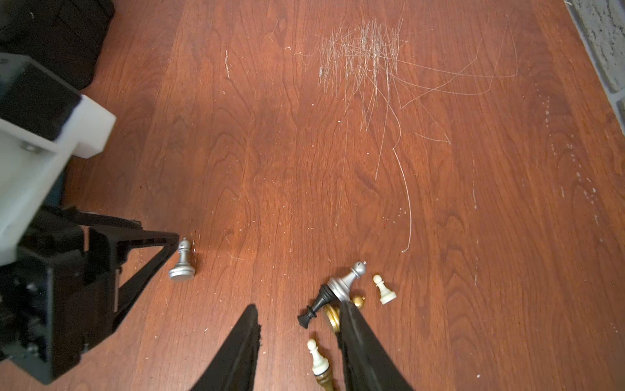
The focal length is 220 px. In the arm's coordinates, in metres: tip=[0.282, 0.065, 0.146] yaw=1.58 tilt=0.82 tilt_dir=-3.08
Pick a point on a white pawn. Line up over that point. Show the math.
White pawn: pixel (316, 355)
Going straight down, the gripper lands at: (311, 295)
Offset right in the image ≈ 0.005 m
Offset up in the image ≈ -0.046 m
Image right, in the arm's axes = (cos(yaw), sin(yaw)) = (cos(1.58), sin(1.58)) = (-0.009, 1.000)
Image up, in the arm's axes = (-sin(yaw), cos(yaw)) = (-1.000, -0.009)
Move = offset right × image right + offset up × image up = 0.005 × (-0.009, 1.000) + (-0.046) × (-1.000, -0.009) = (0.046, 0.005) m
Target = tip + move = (0.282, 0.065) + (0.046, 0.005) = (0.328, 0.070) m
Distance to move = √(0.046² + 0.005²) = 0.046 m
Lined up before moving (within 0.02 m)? 0.046 ≥ 0.02, so no
